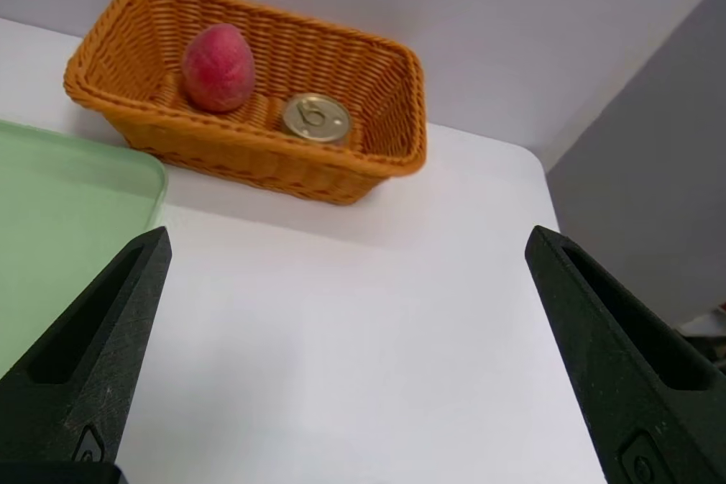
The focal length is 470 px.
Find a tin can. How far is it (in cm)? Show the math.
Position in the image: (317, 117)
Endpoints: (284, 109), (351, 126)
Span in pixels = sqrt((351 - 284)^2 + (126 - 109)^2) = 69 px
Physical span: about 6.5 cm
Depth = focal length * physical span / span in pixels = 470 * 6.5 / 69 = 44.3 cm
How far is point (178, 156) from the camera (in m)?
0.419
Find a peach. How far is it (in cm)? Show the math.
Position in the image: (218, 62)
Endpoints: (182, 73), (253, 63)
Span in pixels = sqrt((253 - 182)^2 + (73 - 63)^2) = 72 px
Physical span: about 6.7 cm
Depth = focal length * physical span / span in pixels = 470 * 6.7 / 72 = 43.7 cm
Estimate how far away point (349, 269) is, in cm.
41.6
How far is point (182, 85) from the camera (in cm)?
48.5
